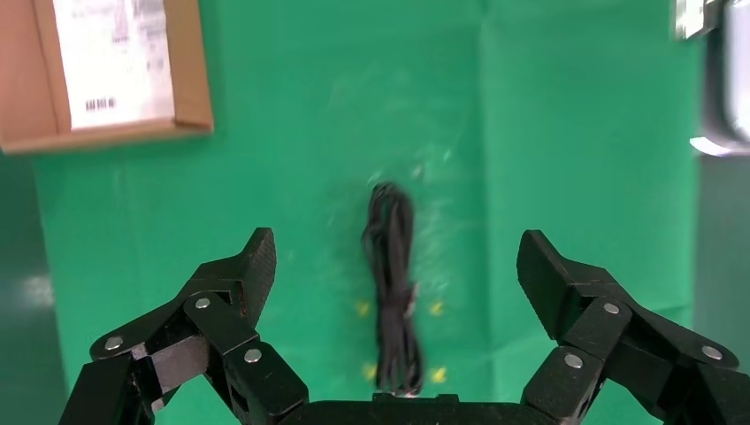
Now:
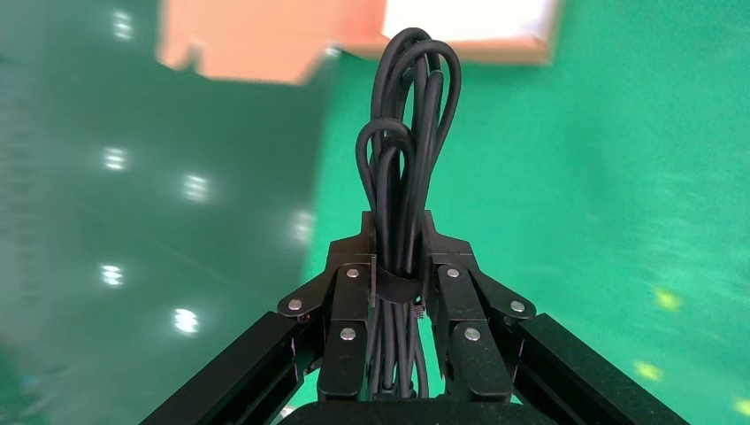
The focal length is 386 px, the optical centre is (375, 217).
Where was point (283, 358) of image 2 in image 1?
on the gripper
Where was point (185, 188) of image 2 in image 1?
out of view
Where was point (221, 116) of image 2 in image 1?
out of view
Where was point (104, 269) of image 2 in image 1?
out of view
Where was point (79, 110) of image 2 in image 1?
out of view
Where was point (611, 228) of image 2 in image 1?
[300, 273]
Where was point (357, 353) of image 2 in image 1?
on the gripper
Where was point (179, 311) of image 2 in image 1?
out of view
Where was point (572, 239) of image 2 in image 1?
[275, 290]
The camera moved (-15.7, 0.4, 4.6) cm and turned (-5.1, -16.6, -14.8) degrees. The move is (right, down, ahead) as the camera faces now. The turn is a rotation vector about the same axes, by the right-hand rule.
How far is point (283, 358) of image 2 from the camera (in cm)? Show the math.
Same point in image 1: it moves with the camera, so can't triangulate
Depth by eye ~ 9.8 cm
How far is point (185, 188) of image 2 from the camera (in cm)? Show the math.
Same point in image 1: out of view, so can't triangulate
Depth by eye ~ 52.7 cm
